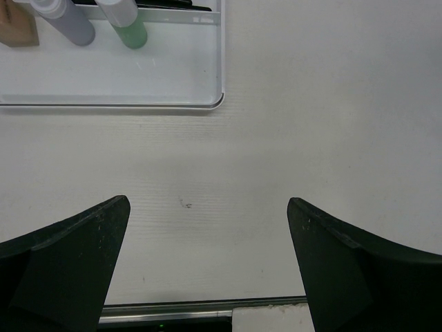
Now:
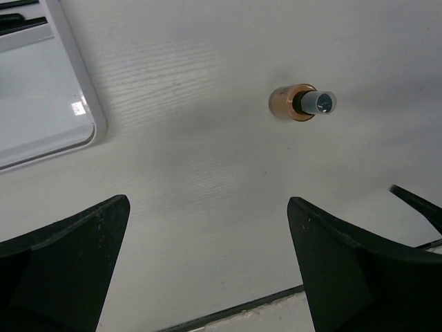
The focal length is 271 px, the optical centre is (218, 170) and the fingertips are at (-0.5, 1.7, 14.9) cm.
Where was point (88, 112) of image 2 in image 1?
[221, 85]
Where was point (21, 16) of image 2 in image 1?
[191, 2]
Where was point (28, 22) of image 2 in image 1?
[192, 7]
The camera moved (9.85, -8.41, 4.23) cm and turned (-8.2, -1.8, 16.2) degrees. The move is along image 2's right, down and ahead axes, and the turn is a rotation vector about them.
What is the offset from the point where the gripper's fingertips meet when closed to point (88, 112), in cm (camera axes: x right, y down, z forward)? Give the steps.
In image 1: (221, 85)
Lens distortion: small
Without the rotation = (221, 85) rotated by (8.2, 1.8, -16.2) degrees = (199, 42)
Parallax in x = 199 − 88 = 111 px
Pixels from centre = 199 − 218 = -19 px
Depth = (focal length × move right − pixels from centre × move ahead) ÷ parallax = (271 × 9.85 − (-19) × 4.23) ÷ 111 = (2669.35 − (-80.37)) ÷ 111 = 2749.72 ÷ 111 = 24.8 cm
Right of the camera = (x − centre x) × depth ÷ focal length = (88 − 218) × 24.8 ÷ 271 = -11.9 cm
Down from the camera = (y − centre y) × depth ÷ focal length = (112 − 170) × 24.8 ÷ 271 = -5.3 cm
From the fingertips = (right, down, depth) − fingertips = (-11.9, -5.3, 24.8) − (-0.5, 1.7, 14.9) = (-11.4, -7.0, 9.9) cm
Is that point where the fingertips would close? no
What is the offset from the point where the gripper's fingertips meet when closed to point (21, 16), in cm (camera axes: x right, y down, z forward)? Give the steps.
In image 1: (191, 2)
Lens distortion: small
Without the rotation = (191, 2) rotated by (8.2, 1.8, -16.2) degrees = (141, -40)
Parallax in x = 141 − 21 = 120 px
Pixels from centre = 141 − 218 = -77 px
Depth = (focal length × move right − pixels from centre × move ahead) ÷ parallax = (271 × 9.85 − (-77) × 4.23) ÷ 120 = (2669.35 − (-325.71)) ÷ 120 = 2995.06 ÷ 120 = 25.0 cm
Right of the camera ≈ -18.4 cm
Down from the camera ≈ -14.3 cm
From the fingertips = (right, down, depth) − fingertips = (-18.4, -14.3, 25.0) − (-0.5, 1.7, 14.9) = (-17.9, -16.0, 10.1) cm
Is that point where the fingertips would close? no
